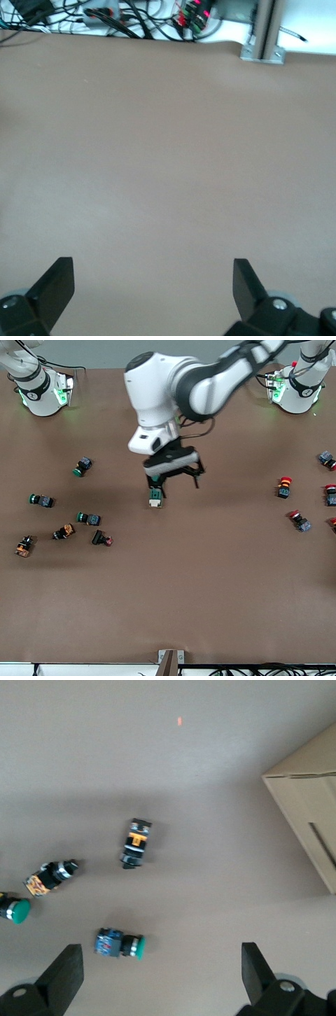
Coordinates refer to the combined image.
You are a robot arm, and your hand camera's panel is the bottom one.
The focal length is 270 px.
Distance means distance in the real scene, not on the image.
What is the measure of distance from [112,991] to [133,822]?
12.59 inches

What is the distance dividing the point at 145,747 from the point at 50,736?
0.135 meters

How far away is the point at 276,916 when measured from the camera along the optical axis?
46.2cm

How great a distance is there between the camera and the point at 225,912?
1.508ft

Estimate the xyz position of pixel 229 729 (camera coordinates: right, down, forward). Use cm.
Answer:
(9.0, -17.3, 39.1)

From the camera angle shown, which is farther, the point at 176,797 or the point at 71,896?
the point at 71,896

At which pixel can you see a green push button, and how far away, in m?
[119,944], 0.443 m

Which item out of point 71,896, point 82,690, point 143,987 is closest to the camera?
point 82,690

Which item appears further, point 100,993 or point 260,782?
point 100,993

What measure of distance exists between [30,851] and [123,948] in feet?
0.706

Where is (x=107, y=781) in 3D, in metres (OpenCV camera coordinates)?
(-0.090, -0.100, 0.408)

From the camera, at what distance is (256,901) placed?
45.5 cm

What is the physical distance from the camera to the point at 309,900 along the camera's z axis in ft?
1.493

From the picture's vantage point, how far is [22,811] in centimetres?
41.9

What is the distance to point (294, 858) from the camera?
437mm

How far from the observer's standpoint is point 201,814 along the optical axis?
0.420 meters

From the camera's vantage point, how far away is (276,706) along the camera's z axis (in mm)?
383

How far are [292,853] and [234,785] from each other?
14.7cm
